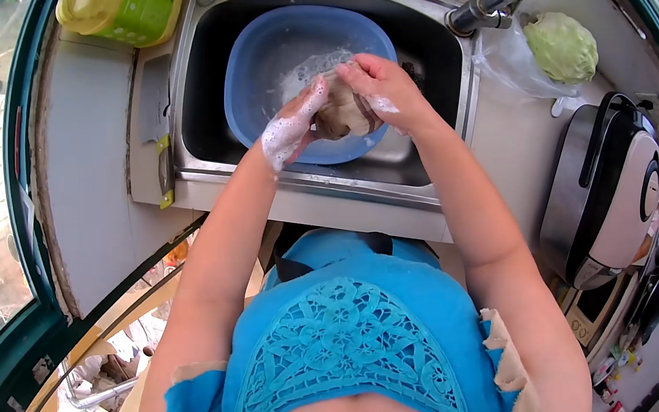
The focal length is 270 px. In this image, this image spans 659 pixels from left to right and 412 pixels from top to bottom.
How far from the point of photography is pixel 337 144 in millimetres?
524

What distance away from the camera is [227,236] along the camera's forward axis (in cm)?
29.2

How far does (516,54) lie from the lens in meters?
0.293

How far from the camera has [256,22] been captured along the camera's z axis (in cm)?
40.0

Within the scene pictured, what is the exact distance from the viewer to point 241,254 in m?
0.304

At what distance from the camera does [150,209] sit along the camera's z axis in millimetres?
510

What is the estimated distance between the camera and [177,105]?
0.383 meters

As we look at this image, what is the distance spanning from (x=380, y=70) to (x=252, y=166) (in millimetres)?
185

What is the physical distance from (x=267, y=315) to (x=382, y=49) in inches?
19.19

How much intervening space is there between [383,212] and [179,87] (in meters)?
0.410

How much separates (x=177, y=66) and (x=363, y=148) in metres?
0.374

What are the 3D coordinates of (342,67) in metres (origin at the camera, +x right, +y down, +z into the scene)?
(0.014, -0.155, 0.268)

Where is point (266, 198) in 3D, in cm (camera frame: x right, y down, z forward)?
(-7.9, -1.0, 32.7)

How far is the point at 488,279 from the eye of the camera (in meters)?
0.259

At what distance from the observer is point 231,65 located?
431mm

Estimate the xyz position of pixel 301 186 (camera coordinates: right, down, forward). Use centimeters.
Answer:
(-4.4, -3.1, 41.9)
